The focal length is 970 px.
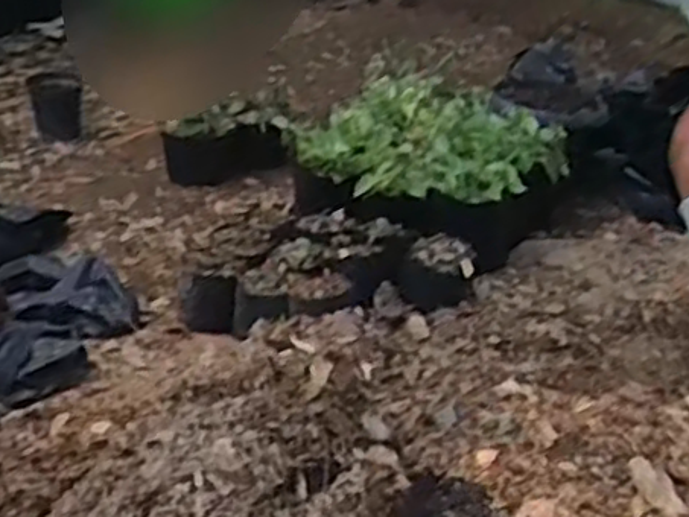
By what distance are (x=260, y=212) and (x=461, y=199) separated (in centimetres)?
32.5

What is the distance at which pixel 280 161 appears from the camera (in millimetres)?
1902

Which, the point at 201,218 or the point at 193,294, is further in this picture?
the point at 201,218

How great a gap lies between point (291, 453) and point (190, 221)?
0.921 metres

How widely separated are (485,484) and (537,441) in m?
0.070

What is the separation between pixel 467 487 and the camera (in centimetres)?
82.6

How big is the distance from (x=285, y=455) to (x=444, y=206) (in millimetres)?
829

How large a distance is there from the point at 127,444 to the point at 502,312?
732 millimetres

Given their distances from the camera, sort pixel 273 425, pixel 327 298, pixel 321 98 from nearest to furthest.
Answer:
pixel 273 425 → pixel 327 298 → pixel 321 98

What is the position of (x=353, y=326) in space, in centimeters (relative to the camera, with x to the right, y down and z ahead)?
(1.2, 8.7, 124.6)

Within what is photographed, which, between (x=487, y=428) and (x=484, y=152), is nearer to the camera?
(x=487, y=428)

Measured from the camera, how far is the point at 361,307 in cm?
133.9

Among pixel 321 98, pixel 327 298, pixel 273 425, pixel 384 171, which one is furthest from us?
pixel 321 98

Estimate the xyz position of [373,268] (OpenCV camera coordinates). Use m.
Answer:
(0.041, 0.014, 1.393)

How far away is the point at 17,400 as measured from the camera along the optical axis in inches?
46.69

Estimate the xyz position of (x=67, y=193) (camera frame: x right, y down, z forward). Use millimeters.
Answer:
(-493, -115, 1726)

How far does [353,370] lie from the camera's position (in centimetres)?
111.8

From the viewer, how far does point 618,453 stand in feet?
2.777

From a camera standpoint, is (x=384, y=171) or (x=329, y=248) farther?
(x=384, y=171)

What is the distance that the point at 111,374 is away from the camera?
1.254 meters

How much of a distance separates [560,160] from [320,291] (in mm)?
571

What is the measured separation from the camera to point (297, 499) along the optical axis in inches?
31.90

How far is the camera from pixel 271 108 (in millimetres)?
1975
